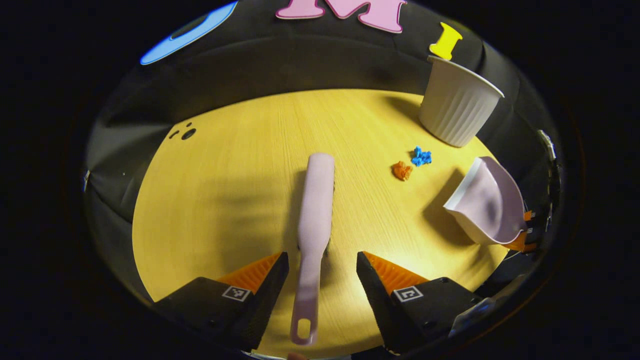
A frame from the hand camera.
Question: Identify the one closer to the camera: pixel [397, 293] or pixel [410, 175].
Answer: pixel [397, 293]

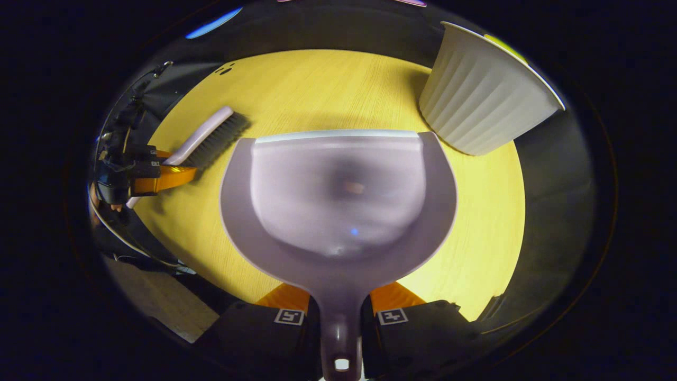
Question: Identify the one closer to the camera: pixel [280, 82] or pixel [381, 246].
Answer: pixel [381, 246]

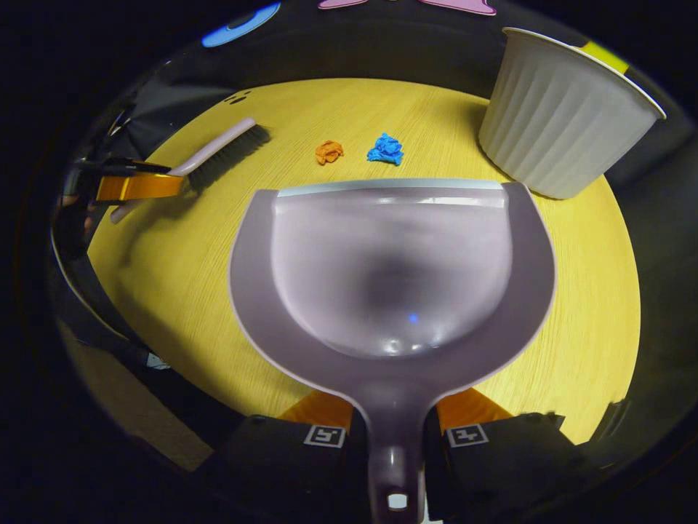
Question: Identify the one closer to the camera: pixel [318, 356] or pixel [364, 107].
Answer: pixel [318, 356]

